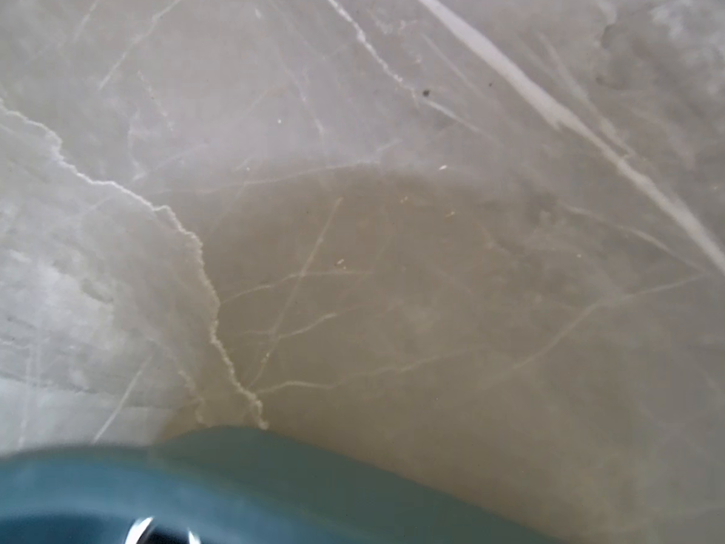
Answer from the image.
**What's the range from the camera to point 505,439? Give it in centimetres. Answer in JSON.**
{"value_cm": 10.5}

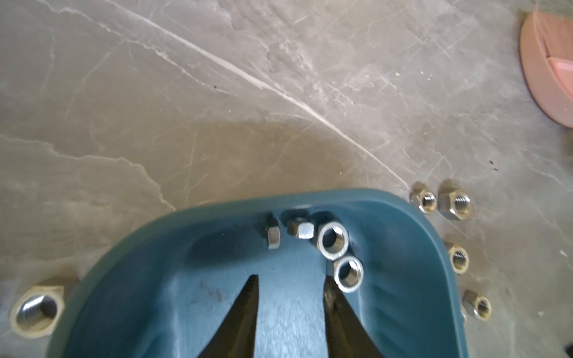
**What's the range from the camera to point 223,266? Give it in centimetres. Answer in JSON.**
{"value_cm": 13.3}

